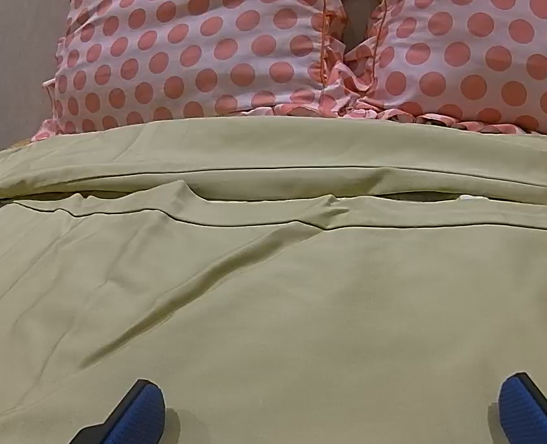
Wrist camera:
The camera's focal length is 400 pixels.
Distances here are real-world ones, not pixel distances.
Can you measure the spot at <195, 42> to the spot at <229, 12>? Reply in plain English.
I'd say 5.5 cm.
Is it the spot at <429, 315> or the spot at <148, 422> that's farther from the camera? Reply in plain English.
The spot at <429, 315> is deeper.
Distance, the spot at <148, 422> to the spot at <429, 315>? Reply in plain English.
~10.5 cm
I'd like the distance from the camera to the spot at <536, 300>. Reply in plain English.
13.3 cm from the camera.
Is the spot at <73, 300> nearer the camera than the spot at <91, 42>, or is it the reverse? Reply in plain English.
Should be the spot at <73, 300>.
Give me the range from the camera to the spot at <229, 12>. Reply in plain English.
The camera is 45.5 cm from the spot at <229, 12>.
